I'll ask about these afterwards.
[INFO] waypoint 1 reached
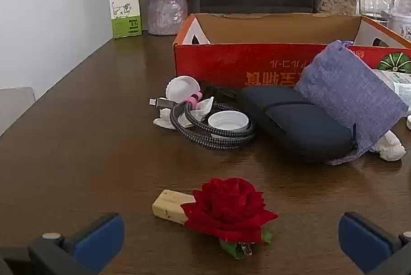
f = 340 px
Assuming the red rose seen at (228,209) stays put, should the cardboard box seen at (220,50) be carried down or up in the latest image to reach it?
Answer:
Down.
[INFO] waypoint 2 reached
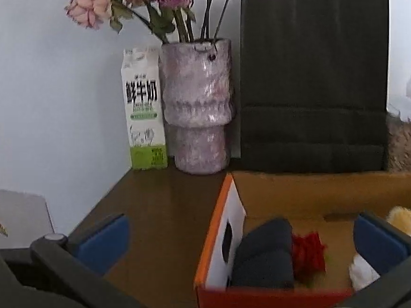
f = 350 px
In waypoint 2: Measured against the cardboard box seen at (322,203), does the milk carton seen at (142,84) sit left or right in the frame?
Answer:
Left.
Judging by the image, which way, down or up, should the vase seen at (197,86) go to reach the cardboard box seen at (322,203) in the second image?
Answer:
Down.
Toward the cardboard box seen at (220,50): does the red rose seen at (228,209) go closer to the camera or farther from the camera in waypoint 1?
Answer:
Farther.
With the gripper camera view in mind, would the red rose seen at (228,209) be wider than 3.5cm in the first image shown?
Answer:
Yes.
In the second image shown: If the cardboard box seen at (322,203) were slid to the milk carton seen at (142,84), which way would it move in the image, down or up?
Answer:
Up.
